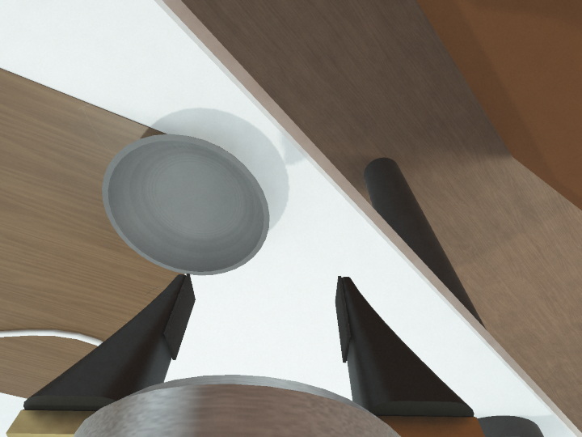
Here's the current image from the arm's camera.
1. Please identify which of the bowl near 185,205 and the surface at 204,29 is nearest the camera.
the surface at 204,29
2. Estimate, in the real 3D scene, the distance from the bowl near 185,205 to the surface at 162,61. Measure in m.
0.075 metres
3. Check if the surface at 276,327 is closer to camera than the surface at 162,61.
nope
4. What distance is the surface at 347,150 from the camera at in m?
0.813 metres
